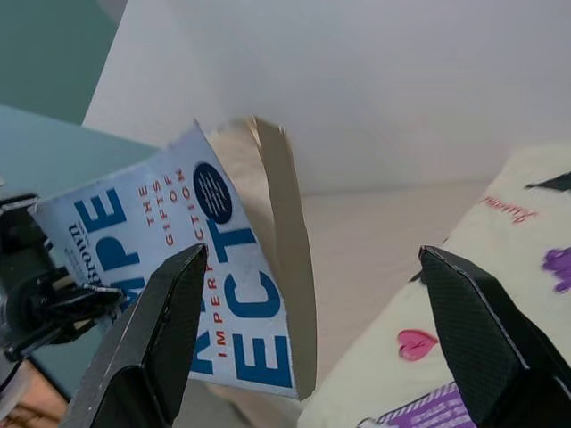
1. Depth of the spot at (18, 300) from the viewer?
That's 0.287 meters.
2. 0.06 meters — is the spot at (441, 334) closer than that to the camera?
Nope.
